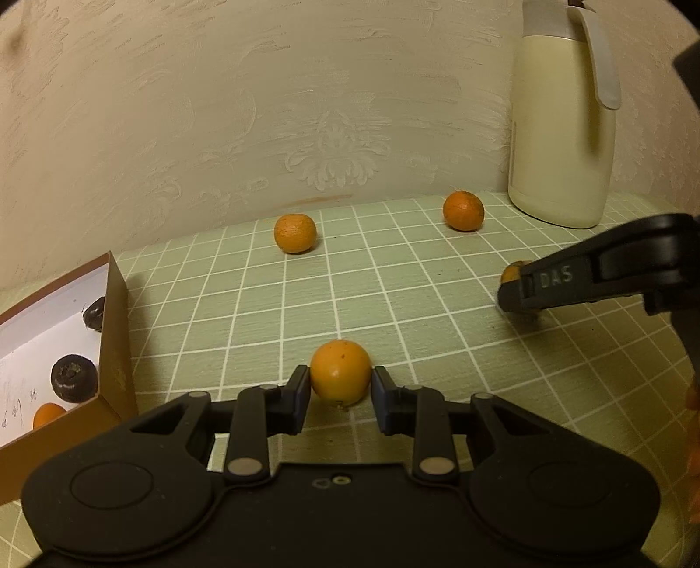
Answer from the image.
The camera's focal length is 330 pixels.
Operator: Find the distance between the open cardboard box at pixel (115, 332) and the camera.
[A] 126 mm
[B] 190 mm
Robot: B
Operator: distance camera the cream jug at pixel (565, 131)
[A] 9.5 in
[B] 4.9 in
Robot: A
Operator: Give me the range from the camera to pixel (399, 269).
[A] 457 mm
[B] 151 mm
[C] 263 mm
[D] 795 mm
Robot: C
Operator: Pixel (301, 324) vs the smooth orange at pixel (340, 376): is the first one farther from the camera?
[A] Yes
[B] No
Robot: A
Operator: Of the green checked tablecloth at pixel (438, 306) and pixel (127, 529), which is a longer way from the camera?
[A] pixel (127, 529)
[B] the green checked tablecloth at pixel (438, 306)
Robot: B
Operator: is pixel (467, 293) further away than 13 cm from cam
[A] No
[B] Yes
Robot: B
